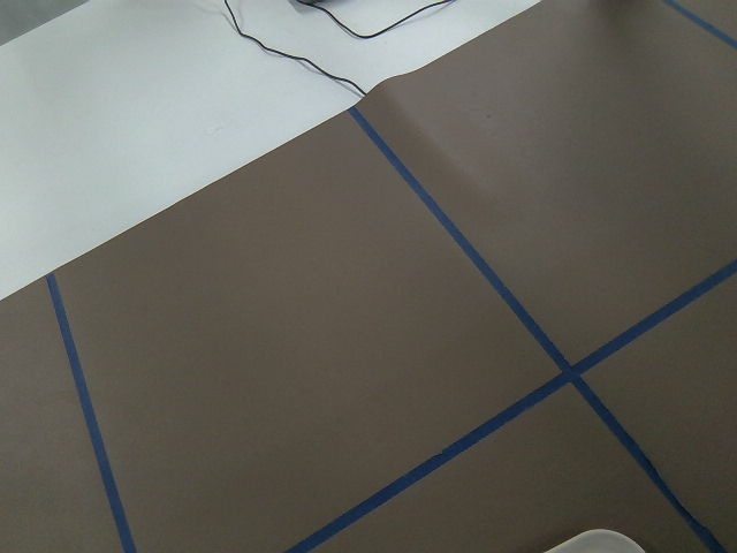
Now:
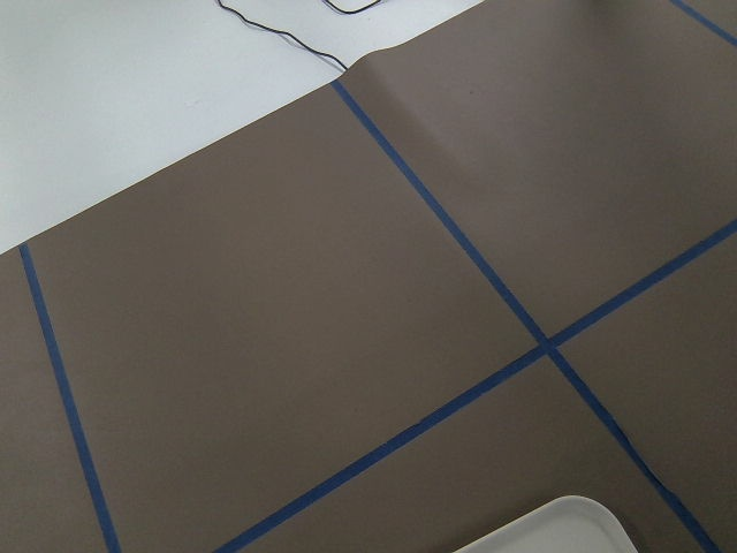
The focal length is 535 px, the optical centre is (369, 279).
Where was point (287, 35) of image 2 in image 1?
[305, 61]
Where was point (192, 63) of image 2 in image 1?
[214, 91]
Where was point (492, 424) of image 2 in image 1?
[515, 454]
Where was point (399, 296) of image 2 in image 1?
[419, 323]
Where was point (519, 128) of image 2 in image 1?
[538, 151]
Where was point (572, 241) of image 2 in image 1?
[594, 265]
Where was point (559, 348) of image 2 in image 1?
[583, 376]
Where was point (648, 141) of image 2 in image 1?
[670, 162]
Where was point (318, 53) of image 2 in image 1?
[336, 78]
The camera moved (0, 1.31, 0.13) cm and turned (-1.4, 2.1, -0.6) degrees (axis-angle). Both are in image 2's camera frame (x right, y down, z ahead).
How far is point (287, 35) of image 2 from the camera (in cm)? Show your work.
Same point in image 1: (305, 61)
Lens distortion: small
Without the rotation = (305, 61) rotated by (1.4, -2.1, 0.6) degrees = (287, 44)
Disparity in y = 44 - 35 = 9 px, too small to triangulate
Depth ≈ 84.8 cm
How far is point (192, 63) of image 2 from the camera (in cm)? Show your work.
Same point in image 1: (214, 91)
Lens distortion: small
Without the rotation = (214, 91) rotated by (1.4, -2.1, 0.6) degrees = (193, 72)
Disparity in y = 72 - 63 = 9 px, too small to triangulate
Depth ≈ 84.5 cm
